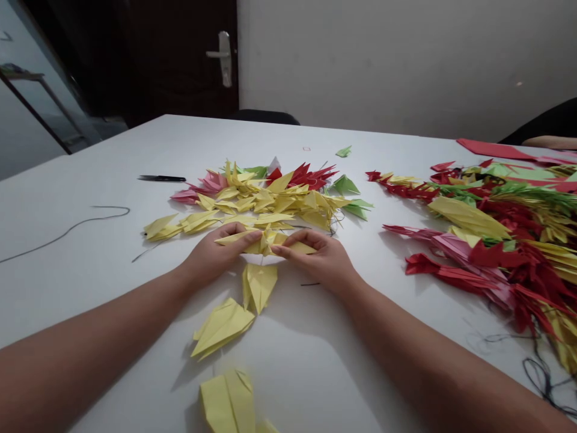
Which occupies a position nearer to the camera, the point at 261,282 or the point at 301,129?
the point at 261,282

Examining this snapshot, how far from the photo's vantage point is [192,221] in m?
0.300

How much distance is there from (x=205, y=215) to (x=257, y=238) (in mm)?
129

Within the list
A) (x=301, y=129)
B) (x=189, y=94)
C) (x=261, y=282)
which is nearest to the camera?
(x=261, y=282)

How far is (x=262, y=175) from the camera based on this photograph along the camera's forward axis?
0.439m

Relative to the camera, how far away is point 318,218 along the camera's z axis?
0.354 meters

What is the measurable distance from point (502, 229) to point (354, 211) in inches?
8.51

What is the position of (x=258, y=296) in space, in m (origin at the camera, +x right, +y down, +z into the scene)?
(-0.036, 0.123, 0.216)

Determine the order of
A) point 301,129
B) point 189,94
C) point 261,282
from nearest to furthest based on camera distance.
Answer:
point 261,282, point 301,129, point 189,94

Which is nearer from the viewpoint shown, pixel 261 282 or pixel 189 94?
pixel 261 282

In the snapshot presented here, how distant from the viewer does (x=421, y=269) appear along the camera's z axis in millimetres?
305

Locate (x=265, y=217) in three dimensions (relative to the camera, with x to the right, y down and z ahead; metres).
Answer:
(-0.042, 0.002, 0.332)

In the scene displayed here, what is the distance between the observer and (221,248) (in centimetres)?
21.2

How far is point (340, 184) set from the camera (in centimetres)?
44.7

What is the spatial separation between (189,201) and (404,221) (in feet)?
1.370

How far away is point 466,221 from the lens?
0.367m

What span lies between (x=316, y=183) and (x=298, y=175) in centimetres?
4.7

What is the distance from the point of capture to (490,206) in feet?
1.333

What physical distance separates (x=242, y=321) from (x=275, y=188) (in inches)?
11.49

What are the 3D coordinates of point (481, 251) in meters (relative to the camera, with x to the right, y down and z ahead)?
(0.268, 0.065, 0.298)

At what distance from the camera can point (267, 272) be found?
240 mm

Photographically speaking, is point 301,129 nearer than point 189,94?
Yes

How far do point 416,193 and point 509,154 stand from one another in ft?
2.550
